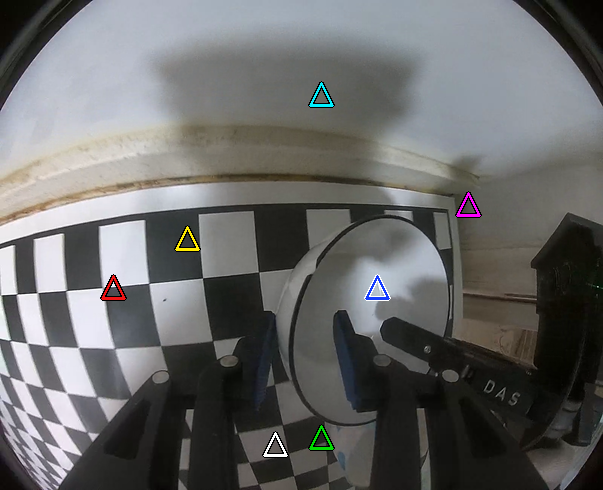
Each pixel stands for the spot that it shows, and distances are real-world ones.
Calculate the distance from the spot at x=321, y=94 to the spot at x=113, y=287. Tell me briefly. About 180 mm.
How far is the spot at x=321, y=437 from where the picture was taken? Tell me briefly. Depth: 171 mm.
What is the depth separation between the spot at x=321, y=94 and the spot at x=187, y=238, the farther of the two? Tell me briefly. It's 48 mm farther away.
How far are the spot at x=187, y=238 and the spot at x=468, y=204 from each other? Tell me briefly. They're about 332 mm apart.
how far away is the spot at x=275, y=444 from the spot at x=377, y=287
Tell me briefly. About 171 mm.
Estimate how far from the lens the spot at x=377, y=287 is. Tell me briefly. 169 mm, roughly.
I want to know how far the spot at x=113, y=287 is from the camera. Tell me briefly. It's about 121 mm away.
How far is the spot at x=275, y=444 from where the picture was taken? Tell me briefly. It's about 155 mm away.
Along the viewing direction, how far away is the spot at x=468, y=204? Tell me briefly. I'd estimate 255 mm.
